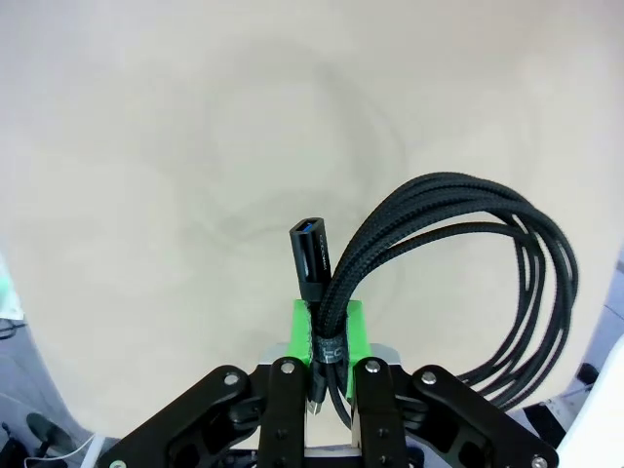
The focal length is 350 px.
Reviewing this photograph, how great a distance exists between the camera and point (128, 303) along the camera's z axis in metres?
0.250

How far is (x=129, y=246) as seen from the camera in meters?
0.234

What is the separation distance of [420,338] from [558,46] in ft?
0.894

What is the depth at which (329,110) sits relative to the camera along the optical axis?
0.701 ft

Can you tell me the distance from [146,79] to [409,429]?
238 millimetres

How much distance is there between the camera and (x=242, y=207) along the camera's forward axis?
231 millimetres

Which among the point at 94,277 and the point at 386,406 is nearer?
the point at 386,406

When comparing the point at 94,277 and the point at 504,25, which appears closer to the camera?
the point at 504,25

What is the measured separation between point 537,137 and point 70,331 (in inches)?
16.68

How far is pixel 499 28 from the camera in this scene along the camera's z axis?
19.7 cm

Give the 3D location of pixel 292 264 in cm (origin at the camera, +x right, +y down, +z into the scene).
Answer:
(-1.4, 1.5, 24.8)

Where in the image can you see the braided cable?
(472, 228)

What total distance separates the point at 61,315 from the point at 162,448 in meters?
0.255

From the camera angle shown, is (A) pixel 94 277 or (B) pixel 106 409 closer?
(A) pixel 94 277

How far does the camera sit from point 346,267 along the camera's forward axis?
130 mm

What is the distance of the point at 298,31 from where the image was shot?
0.194 m

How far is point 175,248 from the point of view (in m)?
0.237

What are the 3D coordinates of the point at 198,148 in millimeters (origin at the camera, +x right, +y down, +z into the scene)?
(-74, -61, 216)
